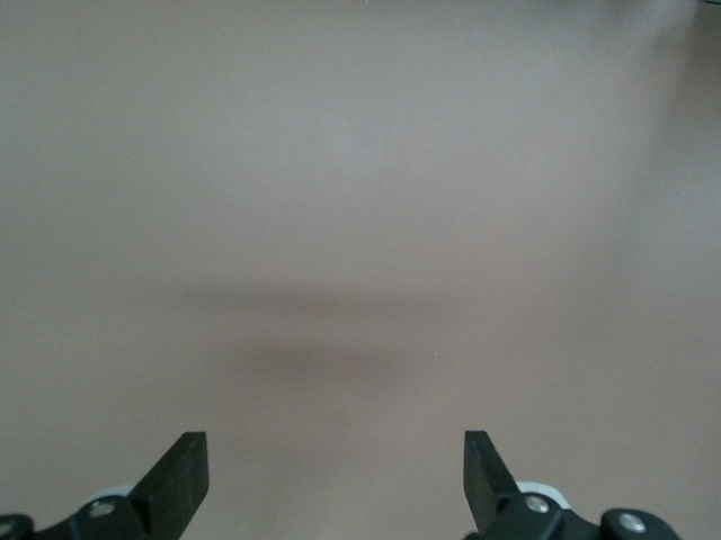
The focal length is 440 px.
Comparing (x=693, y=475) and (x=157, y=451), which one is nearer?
(x=157, y=451)

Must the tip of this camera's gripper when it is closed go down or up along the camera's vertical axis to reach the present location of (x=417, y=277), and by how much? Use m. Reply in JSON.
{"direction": "up", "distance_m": 0.059}

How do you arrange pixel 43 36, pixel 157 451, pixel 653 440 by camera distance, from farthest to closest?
1. pixel 653 440
2. pixel 157 451
3. pixel 43 36

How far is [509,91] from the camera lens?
0.539 m

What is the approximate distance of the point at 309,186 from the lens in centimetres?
53.7

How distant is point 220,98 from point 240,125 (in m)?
0.038

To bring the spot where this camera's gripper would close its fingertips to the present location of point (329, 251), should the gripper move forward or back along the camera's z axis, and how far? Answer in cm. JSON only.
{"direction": "forward", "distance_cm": 38.8}

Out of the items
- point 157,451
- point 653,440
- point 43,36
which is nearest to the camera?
point 43,36

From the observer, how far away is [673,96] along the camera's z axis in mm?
557

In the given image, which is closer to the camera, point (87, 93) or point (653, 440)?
point (87, 93)

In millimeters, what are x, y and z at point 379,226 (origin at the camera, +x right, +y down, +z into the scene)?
(19, -61, 552)

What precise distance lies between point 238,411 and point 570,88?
596mm

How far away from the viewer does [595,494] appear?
64.2 centimetres

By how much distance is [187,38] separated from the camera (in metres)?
0.499

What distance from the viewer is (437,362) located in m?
0.588

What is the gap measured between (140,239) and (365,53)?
1.157 feet

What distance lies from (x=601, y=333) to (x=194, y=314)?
0.546 metres

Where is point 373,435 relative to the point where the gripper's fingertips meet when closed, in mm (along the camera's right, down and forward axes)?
(23, 159, 432)

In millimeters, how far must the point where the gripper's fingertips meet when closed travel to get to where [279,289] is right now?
404

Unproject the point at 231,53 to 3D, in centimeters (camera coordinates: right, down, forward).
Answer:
(-15.5, -25.9, 50.6)

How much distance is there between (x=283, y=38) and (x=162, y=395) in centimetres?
46.7

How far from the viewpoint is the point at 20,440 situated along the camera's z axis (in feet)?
1.824

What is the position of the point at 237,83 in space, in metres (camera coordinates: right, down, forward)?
(-0.149, -0.225, 0.511)

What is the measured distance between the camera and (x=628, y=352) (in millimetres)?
610

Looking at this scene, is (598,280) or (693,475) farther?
(693,475)

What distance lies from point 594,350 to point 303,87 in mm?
520

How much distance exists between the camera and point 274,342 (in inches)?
22.21
